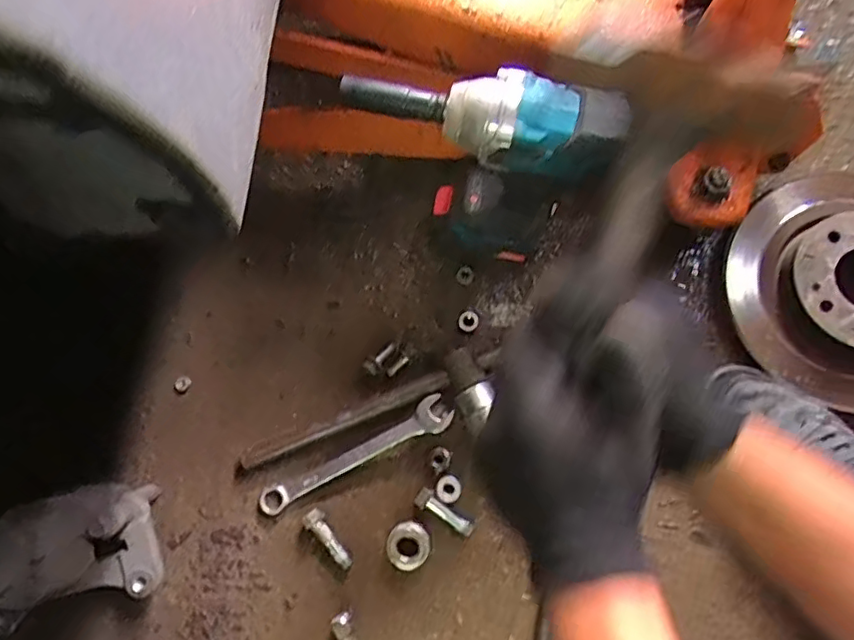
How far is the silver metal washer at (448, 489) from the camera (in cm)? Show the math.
Endpoints: (448, 474), (448, 504)
Real size ≈ 3.0 cm
Size in the image = 504 - 474 = 30 px
Focal length ≈ 600 px
Distance from the camera = focal length · real size / size in the image = 600 · 3.0 / 30 = 60.0 cm
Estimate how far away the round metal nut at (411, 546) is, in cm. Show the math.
Endpoints: (408, 520), (408, 572)
Real size ≈ 4.9 cm
Size in the image = 572 - 520 = 52 px
Distance from the camera = focal length · real size / size in the image = 600 · 4.9 / 52 = 56.5 cm
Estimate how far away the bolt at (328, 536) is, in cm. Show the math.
Endpoints: (305, 514), (351, 565)
Real size ≈ 6.6 cm
Size in the image = √((351 - 305)² + (565 - 514)²) = 69 px
Distance from the camera = focal length · real size / size in the image = 600 · 6.6 / 69 = 57.4 cm
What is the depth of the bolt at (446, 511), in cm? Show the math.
Endpoints: (417, 494), (473, 529)
Real size ≈ 6.4 cm
Size in the image = √((473 - 417)² + (529 - 494)²) = 66 px
Distance from the camera = focal length · real size / size in the image = 600 · 6.4 / 66 = 58.2 cm
